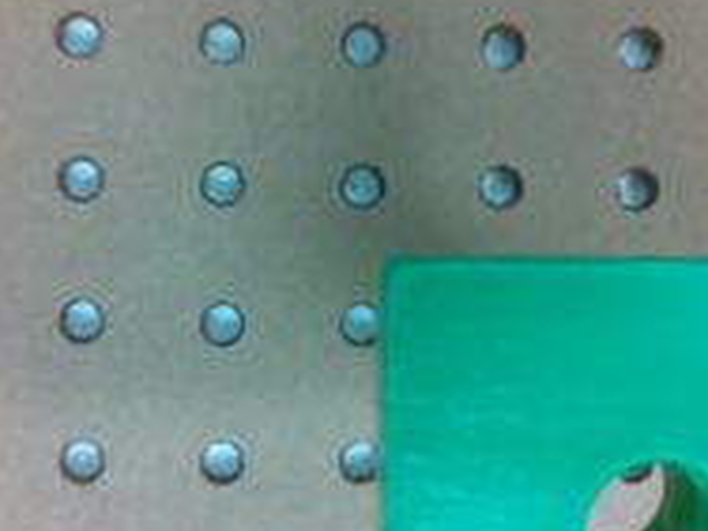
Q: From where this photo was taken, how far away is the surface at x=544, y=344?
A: 117 millimetres.
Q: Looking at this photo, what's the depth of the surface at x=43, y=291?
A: 202 millimetres.
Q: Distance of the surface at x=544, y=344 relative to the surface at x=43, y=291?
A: 113 millimetres.
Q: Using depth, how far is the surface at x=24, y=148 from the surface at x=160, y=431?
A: 55 millimetres.
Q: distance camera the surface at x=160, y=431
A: 204 millimetres.
